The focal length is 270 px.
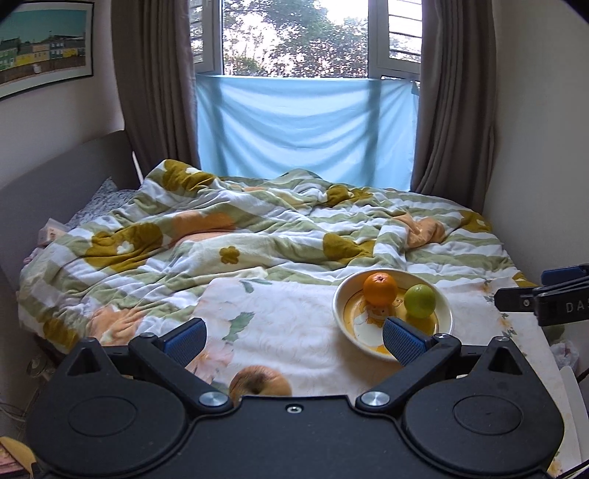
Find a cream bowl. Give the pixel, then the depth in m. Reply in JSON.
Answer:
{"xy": [341, 308], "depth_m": 0.413}

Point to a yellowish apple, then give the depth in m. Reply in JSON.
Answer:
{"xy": [260, 381], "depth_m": 0.270}

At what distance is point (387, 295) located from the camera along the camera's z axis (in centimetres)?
40.8

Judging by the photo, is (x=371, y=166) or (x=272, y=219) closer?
(x=272, y=219)

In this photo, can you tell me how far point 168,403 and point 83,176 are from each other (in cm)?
144.9

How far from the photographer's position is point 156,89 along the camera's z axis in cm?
113.0

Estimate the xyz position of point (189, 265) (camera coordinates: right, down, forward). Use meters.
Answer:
(-0.319, 0.025, 0.790)

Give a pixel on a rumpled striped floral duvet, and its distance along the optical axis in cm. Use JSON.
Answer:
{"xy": [258, 236], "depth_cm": 87.7}

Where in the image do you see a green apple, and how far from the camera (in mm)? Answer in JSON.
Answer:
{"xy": [420, 300], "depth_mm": 384}

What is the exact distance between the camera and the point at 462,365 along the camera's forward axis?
0.08m

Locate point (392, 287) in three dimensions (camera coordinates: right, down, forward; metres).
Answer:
(0.154, 0.047, 0.411)

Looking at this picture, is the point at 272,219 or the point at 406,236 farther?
the point at 272,219

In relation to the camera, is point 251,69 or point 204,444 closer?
point 204,444

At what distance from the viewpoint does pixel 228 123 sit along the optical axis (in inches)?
56.93

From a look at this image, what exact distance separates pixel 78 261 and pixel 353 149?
143.9cm

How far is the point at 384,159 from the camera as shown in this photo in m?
1.47

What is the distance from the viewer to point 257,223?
993 millimetres

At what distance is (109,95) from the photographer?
112.3 cm

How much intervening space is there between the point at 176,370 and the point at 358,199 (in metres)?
1.19

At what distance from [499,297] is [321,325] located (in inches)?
10.79

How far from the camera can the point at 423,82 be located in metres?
1.05
